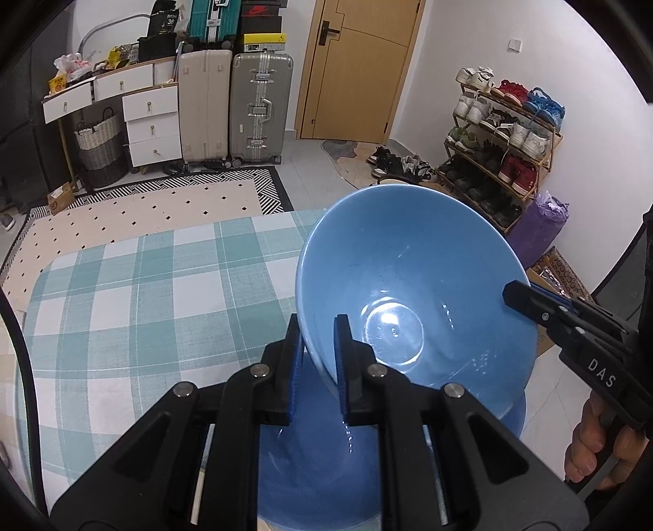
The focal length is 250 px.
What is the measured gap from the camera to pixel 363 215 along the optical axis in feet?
0.61

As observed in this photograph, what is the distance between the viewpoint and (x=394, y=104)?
103.67 inches

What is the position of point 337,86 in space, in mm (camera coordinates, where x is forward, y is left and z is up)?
(2299, -189, 1868)

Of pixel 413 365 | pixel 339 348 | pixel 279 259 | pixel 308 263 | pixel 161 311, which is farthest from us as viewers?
pixel 279 259

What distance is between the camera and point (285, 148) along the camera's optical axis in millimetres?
2430

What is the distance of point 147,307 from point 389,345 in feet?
1.32

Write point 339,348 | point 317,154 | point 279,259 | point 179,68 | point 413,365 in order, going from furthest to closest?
point 317,154, point 179,68, point 279,259, point 413,365, point 339,348

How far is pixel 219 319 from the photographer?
386mm

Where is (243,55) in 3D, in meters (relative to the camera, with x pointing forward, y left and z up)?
(1.341, 0.568, 1.475)

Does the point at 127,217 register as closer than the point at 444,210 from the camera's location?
No

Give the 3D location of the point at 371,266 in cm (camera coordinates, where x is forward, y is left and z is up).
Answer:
(20.9, -4.3, -0.9)

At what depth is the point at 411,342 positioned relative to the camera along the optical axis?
0.20 m

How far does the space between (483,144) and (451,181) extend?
0.47 meters

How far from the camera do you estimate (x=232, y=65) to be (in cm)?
137.7

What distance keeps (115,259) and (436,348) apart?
59.4 cm

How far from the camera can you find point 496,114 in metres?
1.40

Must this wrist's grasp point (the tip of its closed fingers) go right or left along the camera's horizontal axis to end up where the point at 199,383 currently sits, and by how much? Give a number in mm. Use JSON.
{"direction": "left", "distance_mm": 176}

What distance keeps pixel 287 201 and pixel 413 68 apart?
2.46 meters

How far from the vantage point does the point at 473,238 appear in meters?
0.20

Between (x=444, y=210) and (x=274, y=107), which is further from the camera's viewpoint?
(x=274, y=107)

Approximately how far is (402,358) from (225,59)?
2026 mm

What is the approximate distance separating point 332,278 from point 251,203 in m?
1.59

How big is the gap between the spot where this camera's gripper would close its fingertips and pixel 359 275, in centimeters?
8.3

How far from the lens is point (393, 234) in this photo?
0.21m

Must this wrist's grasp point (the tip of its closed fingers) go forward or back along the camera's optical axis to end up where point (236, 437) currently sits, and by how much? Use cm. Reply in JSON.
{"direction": "back", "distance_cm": 8.0}

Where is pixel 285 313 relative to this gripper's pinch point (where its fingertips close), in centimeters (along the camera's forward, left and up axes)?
(28.8, 6.0, -6.3)

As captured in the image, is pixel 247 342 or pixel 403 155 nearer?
pixel 247 342
